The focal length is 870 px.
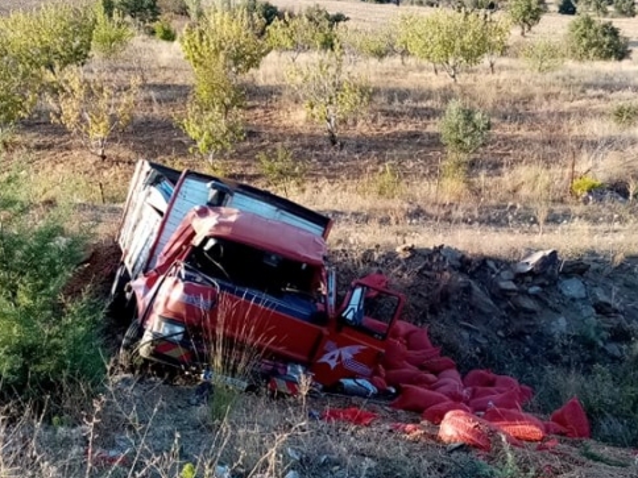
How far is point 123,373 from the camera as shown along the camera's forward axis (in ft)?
23.7

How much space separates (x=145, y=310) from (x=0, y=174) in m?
2.25

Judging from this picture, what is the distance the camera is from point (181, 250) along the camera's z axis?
27.9 ft

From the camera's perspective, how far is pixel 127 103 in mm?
20227

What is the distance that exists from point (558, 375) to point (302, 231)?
14.6 ft

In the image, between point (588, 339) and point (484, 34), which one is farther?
point (484, 34)

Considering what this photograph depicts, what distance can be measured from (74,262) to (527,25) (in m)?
39.7

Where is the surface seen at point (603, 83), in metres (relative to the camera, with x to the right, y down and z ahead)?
(9.81, -5.35, 30.06)

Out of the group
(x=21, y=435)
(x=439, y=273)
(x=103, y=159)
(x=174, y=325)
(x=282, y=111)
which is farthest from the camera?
(x=282, y=111)

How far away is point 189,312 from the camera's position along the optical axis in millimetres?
7749

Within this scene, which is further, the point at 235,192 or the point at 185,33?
the point at 185,33

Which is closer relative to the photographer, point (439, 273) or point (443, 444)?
point (443, 444)

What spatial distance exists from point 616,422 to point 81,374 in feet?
21.2

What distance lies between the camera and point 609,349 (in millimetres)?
12002

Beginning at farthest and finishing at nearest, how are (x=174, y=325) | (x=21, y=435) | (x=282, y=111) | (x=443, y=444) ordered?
(x=282, y=111)
(x=174, y=325)
(x=443, y=444)
(x=21, y=435)

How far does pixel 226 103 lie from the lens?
853 inches

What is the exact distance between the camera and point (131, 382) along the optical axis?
7.22 m

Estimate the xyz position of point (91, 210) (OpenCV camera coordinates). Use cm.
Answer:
(-375, -46, 1462)

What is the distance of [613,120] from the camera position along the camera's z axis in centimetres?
2396

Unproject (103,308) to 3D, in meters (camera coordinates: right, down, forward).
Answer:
(-1.75, 0.57, 7.13)

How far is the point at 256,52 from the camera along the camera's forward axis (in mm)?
25748

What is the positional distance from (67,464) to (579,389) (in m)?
7.54

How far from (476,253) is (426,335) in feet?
8.03
